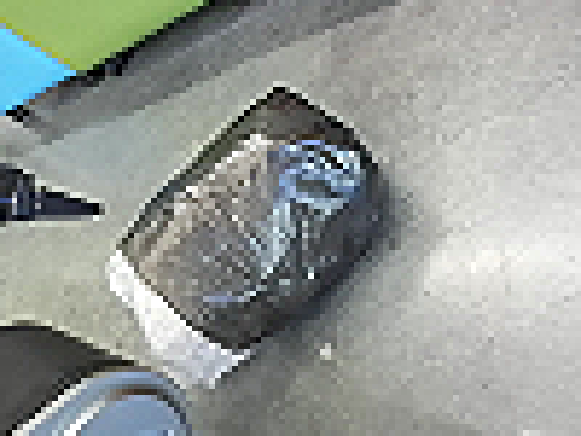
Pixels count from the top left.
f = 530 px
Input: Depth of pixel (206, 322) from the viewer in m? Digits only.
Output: 0.643
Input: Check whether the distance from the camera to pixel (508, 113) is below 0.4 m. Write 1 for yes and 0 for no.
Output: 0
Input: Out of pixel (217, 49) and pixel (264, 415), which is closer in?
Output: pixel (264, 415)
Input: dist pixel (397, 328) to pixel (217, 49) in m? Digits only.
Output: 0.838
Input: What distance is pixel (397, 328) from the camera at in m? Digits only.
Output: 0.683
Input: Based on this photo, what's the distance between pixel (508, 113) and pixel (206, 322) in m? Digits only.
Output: 0.481
